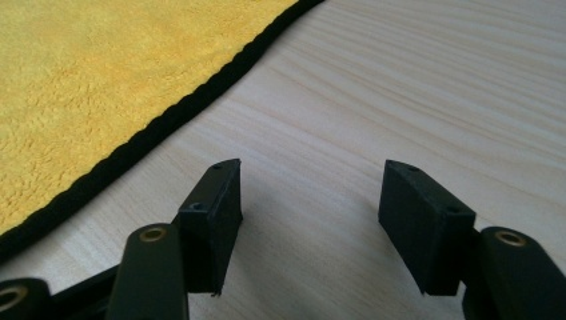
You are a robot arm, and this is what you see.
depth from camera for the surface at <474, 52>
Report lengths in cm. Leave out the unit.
15.8
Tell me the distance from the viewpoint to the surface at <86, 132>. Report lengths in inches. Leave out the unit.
5.1
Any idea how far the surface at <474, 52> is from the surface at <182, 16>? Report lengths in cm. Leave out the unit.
16.9
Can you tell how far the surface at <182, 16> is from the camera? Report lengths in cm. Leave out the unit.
17.5
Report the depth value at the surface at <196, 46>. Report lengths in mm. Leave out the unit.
161
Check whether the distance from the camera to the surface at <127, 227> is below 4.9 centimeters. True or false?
false
